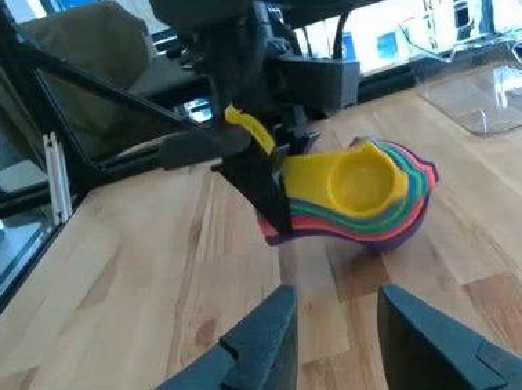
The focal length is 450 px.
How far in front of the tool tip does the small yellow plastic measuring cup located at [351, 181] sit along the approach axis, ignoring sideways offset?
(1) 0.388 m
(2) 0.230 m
2
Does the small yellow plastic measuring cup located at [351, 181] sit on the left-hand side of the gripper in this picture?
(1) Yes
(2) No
2
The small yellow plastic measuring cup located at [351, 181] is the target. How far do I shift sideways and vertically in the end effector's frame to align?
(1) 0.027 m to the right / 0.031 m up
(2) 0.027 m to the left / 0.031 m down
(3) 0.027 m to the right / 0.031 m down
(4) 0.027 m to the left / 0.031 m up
3
